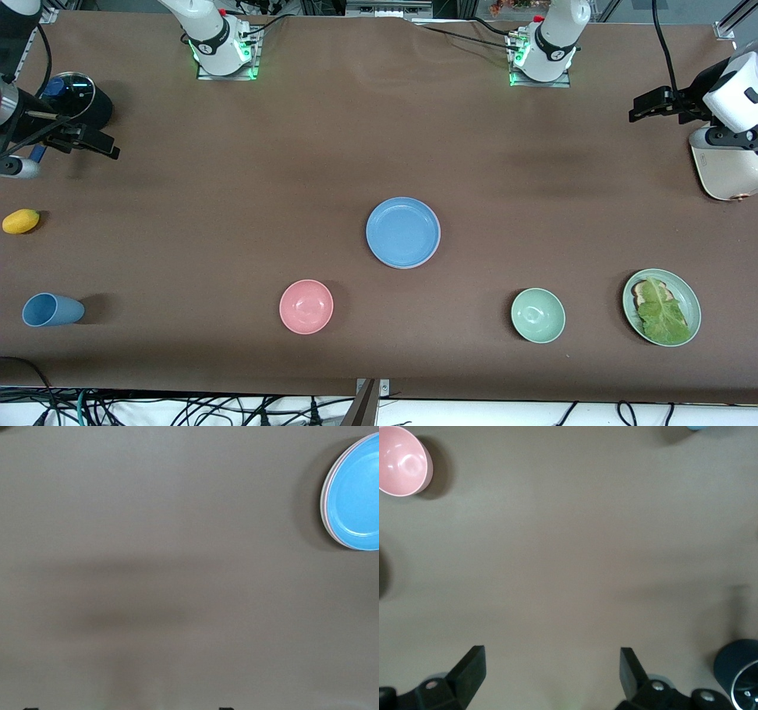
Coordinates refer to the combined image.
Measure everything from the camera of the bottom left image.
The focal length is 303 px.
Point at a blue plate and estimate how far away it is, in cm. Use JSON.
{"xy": [365, 491], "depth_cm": 53.9}
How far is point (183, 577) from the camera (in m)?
0.588
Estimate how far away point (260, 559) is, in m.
0.584
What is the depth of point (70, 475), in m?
0.515
